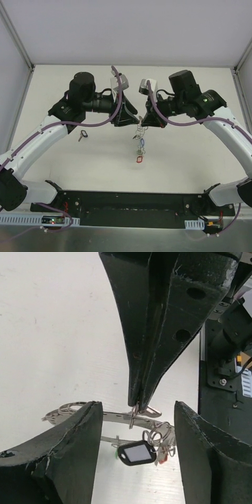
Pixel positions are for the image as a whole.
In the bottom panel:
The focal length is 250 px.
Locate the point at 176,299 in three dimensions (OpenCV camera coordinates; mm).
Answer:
(22, -34, 108)

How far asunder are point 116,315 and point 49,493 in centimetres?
50.3

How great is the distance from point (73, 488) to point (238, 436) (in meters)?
0.463

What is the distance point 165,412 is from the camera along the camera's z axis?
46.7 cm

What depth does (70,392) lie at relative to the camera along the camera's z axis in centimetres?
44.7

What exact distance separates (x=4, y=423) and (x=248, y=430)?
445mm

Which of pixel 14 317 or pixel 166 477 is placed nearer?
pixel 166 477

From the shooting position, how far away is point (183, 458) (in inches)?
4.52

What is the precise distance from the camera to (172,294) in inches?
4.14

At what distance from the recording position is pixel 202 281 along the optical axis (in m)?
0.092

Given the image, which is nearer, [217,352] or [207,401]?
[207,401]

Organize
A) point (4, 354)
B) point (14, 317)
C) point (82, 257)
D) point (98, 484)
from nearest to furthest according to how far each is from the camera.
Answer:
1. point (98, 484)
2. point (4, 354)
3. point (14, 317)
4. point (82, 257)

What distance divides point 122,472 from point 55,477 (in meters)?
0.360

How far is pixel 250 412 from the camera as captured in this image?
19.93 inches

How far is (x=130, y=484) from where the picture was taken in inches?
15.84

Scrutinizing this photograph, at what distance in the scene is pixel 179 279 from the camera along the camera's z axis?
95mm

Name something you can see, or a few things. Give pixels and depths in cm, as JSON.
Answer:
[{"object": "black tag", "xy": [137, 453], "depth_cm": 23.1}]

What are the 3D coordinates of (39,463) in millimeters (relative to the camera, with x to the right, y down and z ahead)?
(-21, 21, 61)
